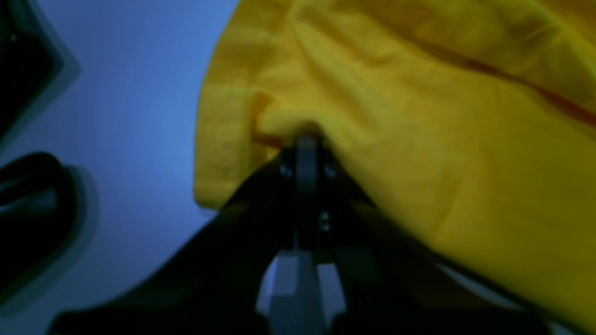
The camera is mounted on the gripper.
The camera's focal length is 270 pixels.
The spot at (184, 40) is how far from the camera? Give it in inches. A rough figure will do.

7 inches

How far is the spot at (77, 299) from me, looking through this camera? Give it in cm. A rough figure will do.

14 centimeters

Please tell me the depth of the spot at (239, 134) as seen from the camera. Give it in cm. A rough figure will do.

13 centimeters

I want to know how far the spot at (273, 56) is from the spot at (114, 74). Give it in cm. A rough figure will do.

12 centimeters

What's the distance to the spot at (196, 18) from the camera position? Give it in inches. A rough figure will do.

7 inches

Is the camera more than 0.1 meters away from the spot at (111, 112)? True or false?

true

